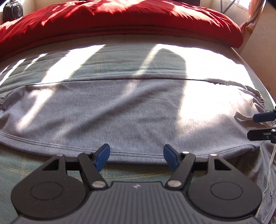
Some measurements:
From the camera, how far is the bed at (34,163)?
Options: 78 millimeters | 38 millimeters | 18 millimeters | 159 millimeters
159 millimeters
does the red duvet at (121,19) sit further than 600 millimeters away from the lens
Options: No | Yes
No
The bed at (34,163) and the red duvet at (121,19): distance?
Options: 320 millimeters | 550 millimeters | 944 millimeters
550 millimeters
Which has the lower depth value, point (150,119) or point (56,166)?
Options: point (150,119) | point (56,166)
point (56,166)
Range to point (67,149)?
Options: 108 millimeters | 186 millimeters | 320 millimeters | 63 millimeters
186 millimeters
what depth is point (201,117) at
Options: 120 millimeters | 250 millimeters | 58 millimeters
250 millimeters
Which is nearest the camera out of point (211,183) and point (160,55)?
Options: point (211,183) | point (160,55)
point (211,183)
